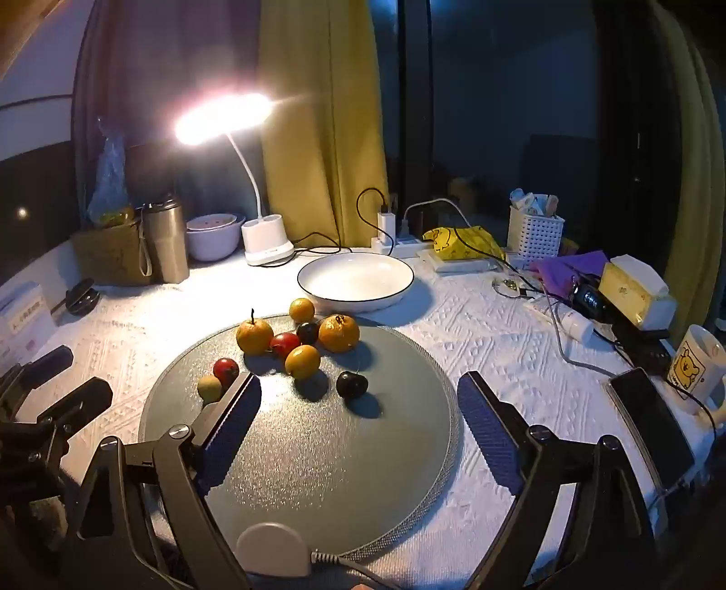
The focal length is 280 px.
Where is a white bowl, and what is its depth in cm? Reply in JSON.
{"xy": [359, 281], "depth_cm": 45.7}
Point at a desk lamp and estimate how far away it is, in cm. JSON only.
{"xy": [228, 113], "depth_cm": 33.7}
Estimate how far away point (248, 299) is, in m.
0.42
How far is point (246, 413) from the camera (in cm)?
8.9
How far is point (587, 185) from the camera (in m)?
0.60
